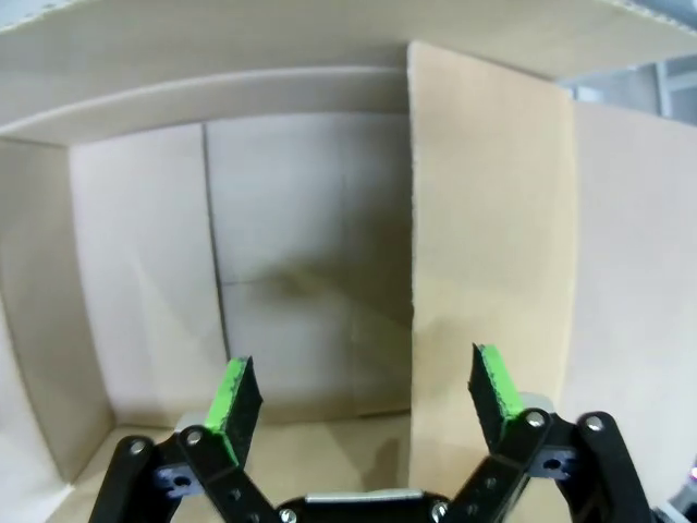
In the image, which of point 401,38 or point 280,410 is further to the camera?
point 280,410

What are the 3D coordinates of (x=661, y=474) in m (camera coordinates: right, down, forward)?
(0.475, 0.311, 0.403)

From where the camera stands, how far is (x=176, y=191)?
0.267 meters

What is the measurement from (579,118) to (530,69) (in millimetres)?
189

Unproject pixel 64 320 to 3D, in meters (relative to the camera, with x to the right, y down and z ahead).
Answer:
(-0.215, 0.039, 0.243)

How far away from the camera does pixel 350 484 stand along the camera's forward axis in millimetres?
235

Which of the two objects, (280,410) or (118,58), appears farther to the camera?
(280,410)

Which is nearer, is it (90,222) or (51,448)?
(51,448)

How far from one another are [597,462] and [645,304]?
370 mm

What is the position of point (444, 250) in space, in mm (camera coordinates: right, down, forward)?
(39, -8, 159)

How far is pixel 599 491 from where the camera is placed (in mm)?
69

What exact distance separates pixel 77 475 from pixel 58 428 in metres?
0.043

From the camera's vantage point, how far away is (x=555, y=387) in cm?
21.3

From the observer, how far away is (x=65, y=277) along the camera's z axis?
248 millimetres

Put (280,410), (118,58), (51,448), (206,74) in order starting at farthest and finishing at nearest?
(280,410) → (51,448) → (206,74) → (118,58)

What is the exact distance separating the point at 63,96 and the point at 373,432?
308 millimetres

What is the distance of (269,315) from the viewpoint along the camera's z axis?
294 mm

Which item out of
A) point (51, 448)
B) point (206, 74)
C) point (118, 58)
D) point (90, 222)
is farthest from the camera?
point (90, 222)

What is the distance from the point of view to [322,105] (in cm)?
24.7

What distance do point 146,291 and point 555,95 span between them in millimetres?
304

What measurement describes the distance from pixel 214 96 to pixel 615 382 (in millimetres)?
456

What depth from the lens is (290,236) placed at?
0.285 m

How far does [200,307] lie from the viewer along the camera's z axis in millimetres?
284
